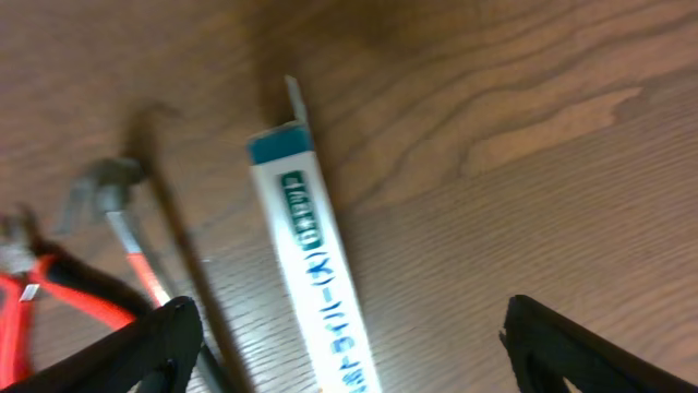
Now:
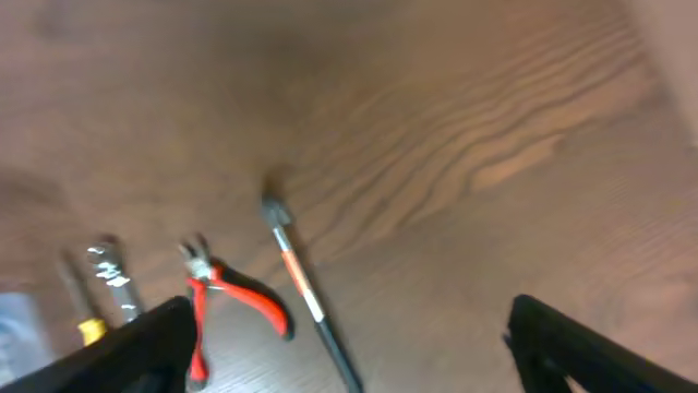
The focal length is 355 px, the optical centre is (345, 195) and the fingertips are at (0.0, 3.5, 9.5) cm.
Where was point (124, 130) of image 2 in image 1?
out of view
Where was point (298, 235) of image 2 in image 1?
[179, 216]
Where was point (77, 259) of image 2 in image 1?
out of view
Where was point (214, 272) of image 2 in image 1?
[37, 266]
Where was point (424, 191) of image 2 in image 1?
[390, 163]
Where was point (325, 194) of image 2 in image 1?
[232, 154]
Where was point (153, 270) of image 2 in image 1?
out of view
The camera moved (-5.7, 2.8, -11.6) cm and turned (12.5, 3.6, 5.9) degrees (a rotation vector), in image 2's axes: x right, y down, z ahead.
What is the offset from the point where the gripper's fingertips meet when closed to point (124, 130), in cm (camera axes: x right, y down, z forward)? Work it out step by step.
Match in image 1: out of view, so can't triangulate
Estimated depth ≈ 27.2 cm
Right of the camera ≈ -17.1 cm
Down from the camera ≈ -5.0 cm
Offset = (right, down, depth) − fingertips = (-17.1, -5.0, 27.2) − (0.0, 3.5, 9.5) = (-17.1, -8.5, 17.7) cm
Between the fingers? no
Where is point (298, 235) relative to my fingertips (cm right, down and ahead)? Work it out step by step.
Match in image 1: (179, 216)
Lens distortion: small
With the camera's turn undone = (179, 216) rotated by (-12.5, -3.6, -5.9) degrees = (150, 318)
Shift in x = 150 − 298 = -148 px
Pixels from centre = 150 − 345 = -195 px
Depth = (focal length × move right − pixels from centre × move ahead) ÷ shift = (355 × (-5.7) − (-195) × (-11.6)) ÷ (-148) = (-2023.5 − 2262) ÷ (-148) = -4285.5 ÷ (-148) = 29.0 cm
Right of the camera = (x − centre x) × depth ÷ focal length = (298 − 345) × 29.0 ÷ 355 = -3.8 cm
Down from the camera = (y − centre y) × depth ÷ focal length = (235 − 195) × 29.0 ÷ 355 = 3.3 cm
Offset = (right, down, depth) − fingertips = (-3.8, 3.3, 29.0) − (0.0, 3.5, 9.5) = (-3.8, -0.2, 19.5) cm
Between the fingers? no
